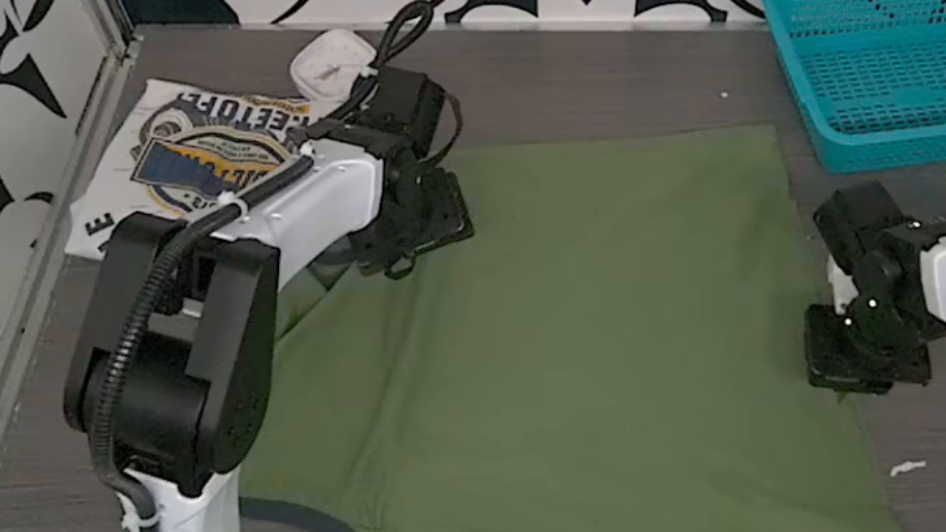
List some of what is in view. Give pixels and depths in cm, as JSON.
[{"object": "green tank top", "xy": [624, 373], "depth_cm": 94.5}]
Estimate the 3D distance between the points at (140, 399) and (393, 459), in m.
0.40
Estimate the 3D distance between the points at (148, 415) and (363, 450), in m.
0.38
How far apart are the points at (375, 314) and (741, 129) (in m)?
0.46
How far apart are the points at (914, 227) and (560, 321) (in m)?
0.38
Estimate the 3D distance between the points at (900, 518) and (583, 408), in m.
0.29
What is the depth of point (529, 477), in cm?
87.6
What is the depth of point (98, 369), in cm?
52.4
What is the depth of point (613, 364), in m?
0.94
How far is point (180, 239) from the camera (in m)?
0.56
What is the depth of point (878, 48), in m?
1.22
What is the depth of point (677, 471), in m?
0.88
